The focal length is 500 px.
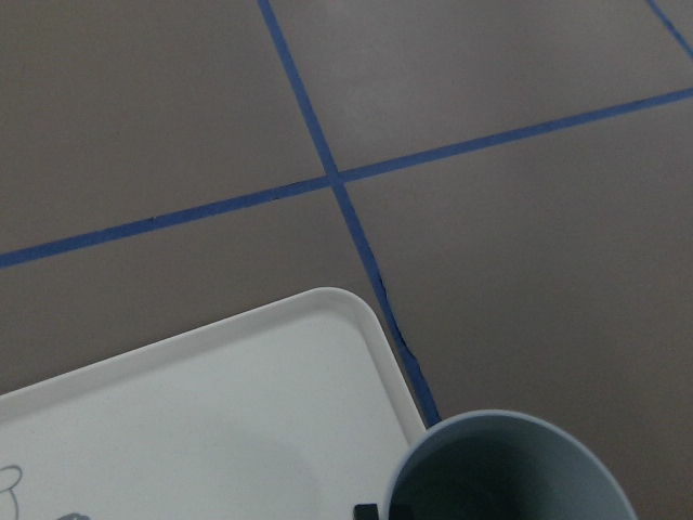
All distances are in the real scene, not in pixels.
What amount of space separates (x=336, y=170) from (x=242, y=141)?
0.244ft

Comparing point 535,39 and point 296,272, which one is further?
point 535,39

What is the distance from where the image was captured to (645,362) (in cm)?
35.6

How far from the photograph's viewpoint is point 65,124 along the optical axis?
14.38 inches

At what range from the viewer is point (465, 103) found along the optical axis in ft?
1.411

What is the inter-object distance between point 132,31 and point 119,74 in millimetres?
45

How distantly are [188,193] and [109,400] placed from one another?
0.147m

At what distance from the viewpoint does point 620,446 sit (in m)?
0.329

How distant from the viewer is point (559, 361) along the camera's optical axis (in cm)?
34.7

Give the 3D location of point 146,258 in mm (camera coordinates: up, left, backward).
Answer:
(3, 132, -333)

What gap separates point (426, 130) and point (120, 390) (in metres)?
0.293

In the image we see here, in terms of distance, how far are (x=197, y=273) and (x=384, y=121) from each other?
19.3 centimetres

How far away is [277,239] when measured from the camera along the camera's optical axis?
35.2 cm

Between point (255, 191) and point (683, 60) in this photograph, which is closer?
point (255, 191)

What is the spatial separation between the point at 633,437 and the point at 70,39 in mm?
506

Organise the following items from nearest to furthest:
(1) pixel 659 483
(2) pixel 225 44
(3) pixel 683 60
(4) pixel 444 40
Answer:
(1) pixel 659 483 < (2) pixel 225 44 < (4) pixel 444 40 < (3) pixel 683 60

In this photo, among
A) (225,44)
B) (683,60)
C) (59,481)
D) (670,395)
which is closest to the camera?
(59,481)

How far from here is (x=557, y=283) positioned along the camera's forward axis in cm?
37.1

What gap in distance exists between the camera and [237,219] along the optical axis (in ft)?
1.163

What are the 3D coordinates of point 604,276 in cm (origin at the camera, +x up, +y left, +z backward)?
(-1.0, -19.4, -38.0)

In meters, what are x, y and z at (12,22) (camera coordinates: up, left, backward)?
(0.191, 0.265, -0.395)

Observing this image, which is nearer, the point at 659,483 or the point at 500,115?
the point at 659,483

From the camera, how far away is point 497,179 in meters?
0.403
